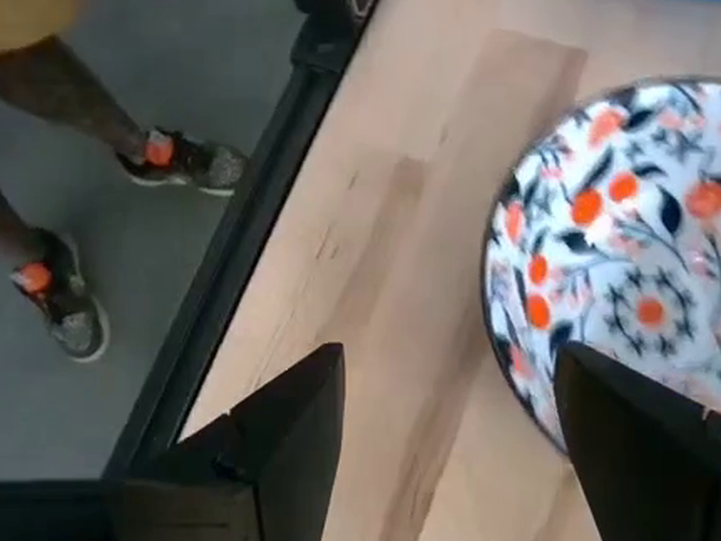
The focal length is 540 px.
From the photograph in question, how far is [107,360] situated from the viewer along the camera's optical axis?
104.0cm

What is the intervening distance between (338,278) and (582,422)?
133 millimetres

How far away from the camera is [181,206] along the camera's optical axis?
1.088 m

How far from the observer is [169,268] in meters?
1.062

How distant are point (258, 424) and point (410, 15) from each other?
0.215 metres

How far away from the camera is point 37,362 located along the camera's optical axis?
106.5 centimetres

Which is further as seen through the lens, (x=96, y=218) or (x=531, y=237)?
(x=96, y=218)

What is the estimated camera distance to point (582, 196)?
167mm

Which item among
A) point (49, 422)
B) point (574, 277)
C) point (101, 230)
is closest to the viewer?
point (574, 277)

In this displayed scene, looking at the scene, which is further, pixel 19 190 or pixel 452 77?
pixel 19 190

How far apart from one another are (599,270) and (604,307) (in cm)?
1.3

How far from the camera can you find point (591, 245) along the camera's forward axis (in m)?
0.175

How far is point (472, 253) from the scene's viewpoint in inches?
8.04

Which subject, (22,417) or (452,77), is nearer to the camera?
(452,77)

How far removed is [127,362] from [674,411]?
1081 millimetres

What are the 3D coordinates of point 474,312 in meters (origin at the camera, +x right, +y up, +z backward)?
(0.043, -0.015, -0.198)

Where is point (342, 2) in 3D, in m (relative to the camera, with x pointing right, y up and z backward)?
(-0.007, 0.106, -0.215)

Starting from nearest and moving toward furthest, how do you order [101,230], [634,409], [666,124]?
[634,409] < [666,124] < [101,230]

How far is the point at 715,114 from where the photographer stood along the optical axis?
0.498 ft

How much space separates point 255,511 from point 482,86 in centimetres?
20.2

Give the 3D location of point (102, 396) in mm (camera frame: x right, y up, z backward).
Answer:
(-468, -229, -1024)

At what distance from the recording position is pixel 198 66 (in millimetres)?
1129
